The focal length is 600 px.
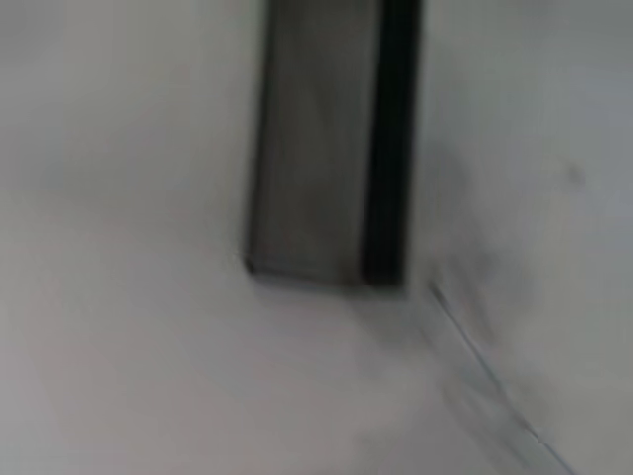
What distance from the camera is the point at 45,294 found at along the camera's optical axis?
0.279 meters

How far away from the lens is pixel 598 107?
1.276ft

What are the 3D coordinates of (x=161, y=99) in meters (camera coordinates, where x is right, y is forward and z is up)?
(-0.081, 0.301, 0.070)

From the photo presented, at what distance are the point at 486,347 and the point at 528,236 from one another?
0.240 ft

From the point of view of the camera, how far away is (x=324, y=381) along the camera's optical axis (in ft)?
1.040

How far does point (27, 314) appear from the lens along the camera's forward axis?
276 millimetres

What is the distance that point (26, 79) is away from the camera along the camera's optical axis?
281 millimetres

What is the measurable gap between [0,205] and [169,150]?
0.262ft

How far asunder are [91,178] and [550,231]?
0.264m

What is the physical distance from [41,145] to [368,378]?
0.659ft

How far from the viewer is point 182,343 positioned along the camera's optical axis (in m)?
0.297

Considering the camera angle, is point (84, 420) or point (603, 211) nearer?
point (84, 420)

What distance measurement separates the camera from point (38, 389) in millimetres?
276

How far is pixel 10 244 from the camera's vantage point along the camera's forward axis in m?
0.276

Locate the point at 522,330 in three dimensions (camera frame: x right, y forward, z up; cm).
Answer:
(11.9, 35.8, -5.4)

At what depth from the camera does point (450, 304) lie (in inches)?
13.57

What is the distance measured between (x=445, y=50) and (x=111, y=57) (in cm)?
18.7

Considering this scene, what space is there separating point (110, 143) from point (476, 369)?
0.233m

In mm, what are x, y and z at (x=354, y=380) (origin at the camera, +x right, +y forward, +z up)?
(17, 322, -76)

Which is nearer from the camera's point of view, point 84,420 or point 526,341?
point 84,420

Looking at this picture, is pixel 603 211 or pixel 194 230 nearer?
pixel 194 230
